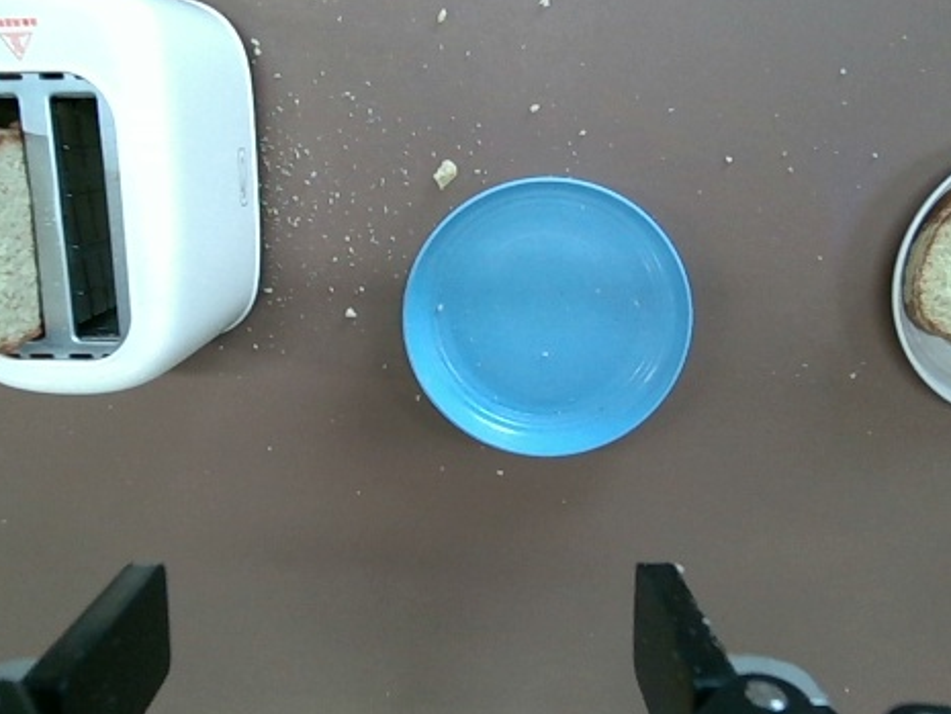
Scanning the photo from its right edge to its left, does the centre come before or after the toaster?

Before

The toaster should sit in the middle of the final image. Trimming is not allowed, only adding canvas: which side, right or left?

Left

